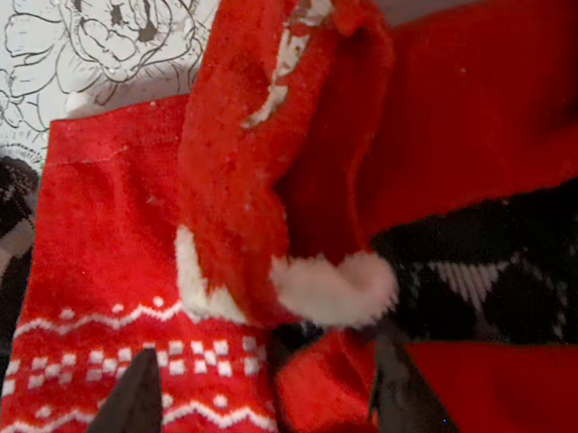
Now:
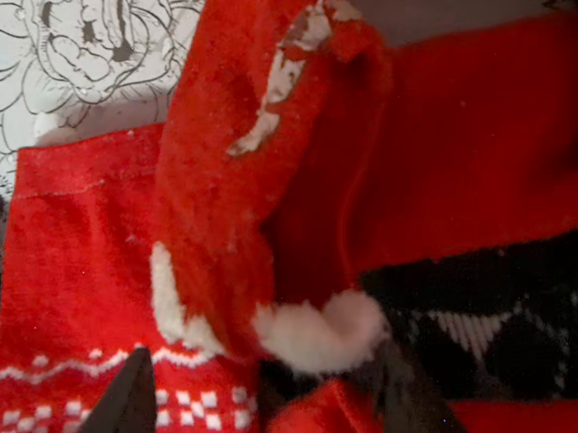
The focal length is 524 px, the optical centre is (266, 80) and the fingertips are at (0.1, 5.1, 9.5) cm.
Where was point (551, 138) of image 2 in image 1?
[549, 96]
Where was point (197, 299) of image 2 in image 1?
[218, 270]
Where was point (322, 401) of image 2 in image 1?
[326, 347]
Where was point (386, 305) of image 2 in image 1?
[392, 261]
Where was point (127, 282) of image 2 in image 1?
[147, 240]
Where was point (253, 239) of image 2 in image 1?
[267, 197]
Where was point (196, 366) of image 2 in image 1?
[210, 317]
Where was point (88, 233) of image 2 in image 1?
[112, 197]
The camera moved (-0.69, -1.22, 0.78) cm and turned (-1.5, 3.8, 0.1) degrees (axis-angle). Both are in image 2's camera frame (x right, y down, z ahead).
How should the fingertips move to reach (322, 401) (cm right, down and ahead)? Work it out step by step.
Same point in image 1: (326, 347)
Lens distortion: small
With the camera's turn undone = (326, 347) rotated by (1.5, -3.8, -0.1) degrees = (291, 329)
Shift in y = 329 - 401 = -72 px
Pixels from centre = 329 - 80 = 249 px
Depth = (focal length × move down - pixels from centre × move ahead) / shift = (524 × (-1.22) - 249 × 0.78) / (-72) = (-639.28 - 194.22) / (-72) = -833.5 / (-72) = 11.6 cm
Right of the camera ≈ 1.2 cm
Down from the camera ≈ 6.6 cm
Offset = (right, down, depth) - fingertips = (1.2, 6.6, 11.6) - (0.1, 5.1, 9.5) = (1.1, 1.5, 2.1) cm
Is that point where the fingertips would close? no
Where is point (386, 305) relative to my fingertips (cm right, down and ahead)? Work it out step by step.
Same point in image 1: (392, 261)
Lens distortion: small
With the camera's turn undone = (392, 261) rotated by (1.5, -3.8, -0.1) degrees = (355, 243)
Shift in y = 243 - 305 = -62 px
Pixels from centre = 243 - 80 = 163 px
Depth = (focal length × move down - pixels from centre × move ahead) / shift = (524 × (-1.22) - 163 × 0.78) / (-62) = (-639.28 - 127.14) / (-62) = -766.42 / (-62) = 12.4 cm
Right of the camera ≈ 2.9 cm
Down from the camera ≈ 5.0 cm
Offset = (right, down, depth) - fingertips = (2.9, 5.0, 12.4) - (0.1, 5.1, 9.5) = (2.8, -0.1, 2.9) cm
Is that point where the fingertips would close? no
